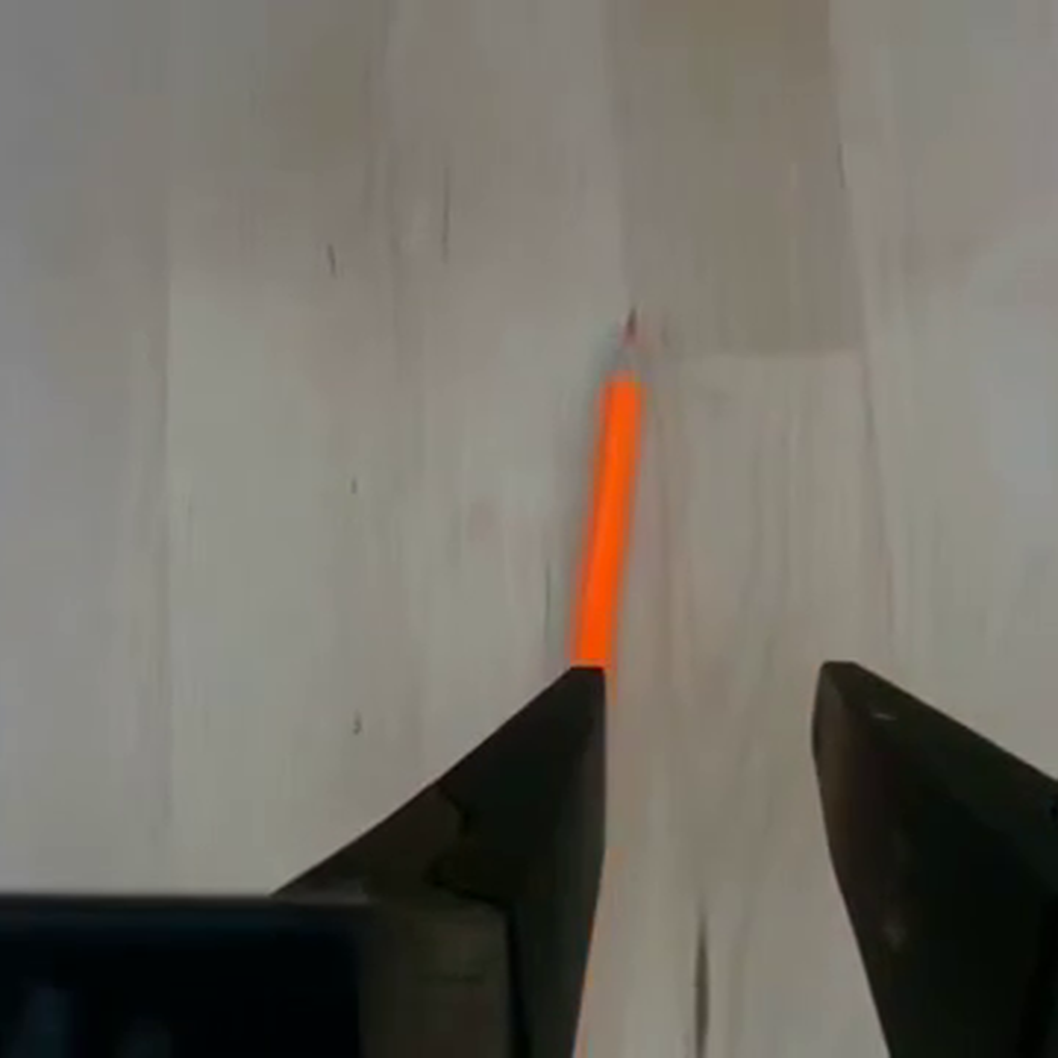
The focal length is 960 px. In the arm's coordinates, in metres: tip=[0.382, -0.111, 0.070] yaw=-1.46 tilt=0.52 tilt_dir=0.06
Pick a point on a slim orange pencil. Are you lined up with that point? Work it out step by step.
Slim orange pencil: pixel (624, 398)
Spot straight below the gripper: (647, 706)
Gap right in the image: about -0.004 m
Gap up in the image: about 0.060 m
Image right, in the arm's axes = (cos(yaw), sin(yaw)) = (cos(-1.46), sin(-1.46)) = (0.111, -0.994)
Image up, in the arm's axes = (-sin(yaw), cos(yaw)) = (0.994, 0.111)
Move = gap right * image right + gap up * image up = -0.004 * (0.111, -0.994) + 0.060 * (0.994, 0.111) = (0.059, 0.011) m
Goal = tip + move = (0.382, -0.111) + (0.059, 0.011) = (0.441, -0.100) m
Length of the move = sqrt(0.059^2 + 0.011^2) = 0.060 m
Lined up (within 0.02 m)? 0.060 >= 0.02, so no
